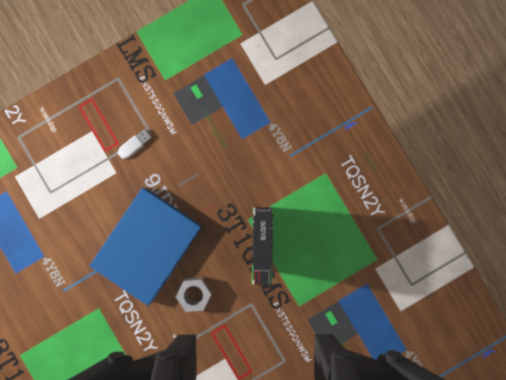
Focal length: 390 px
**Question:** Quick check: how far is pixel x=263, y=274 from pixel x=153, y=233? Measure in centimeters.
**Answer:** 13.7cm

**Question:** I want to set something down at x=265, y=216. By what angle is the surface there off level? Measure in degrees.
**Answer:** 0 deg

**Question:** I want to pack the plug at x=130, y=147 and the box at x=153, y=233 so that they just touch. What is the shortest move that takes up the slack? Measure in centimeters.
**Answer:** 3.8cm

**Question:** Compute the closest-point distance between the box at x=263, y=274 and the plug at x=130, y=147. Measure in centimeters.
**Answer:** 13.4cm

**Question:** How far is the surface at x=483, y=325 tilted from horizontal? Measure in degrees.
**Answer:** 0 deg

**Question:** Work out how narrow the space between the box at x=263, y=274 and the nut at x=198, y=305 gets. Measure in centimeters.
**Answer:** 5.0cm

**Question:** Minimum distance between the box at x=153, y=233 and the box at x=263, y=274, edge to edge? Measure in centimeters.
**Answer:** 5.5cm

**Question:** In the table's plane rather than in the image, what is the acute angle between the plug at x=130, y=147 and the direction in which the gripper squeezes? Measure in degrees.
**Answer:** 39 deg

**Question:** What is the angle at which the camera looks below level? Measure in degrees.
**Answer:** 88 deg

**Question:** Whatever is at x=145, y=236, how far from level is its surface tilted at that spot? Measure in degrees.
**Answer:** 0 deg

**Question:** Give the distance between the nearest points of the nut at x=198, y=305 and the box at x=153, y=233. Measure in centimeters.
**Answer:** 1.6cm

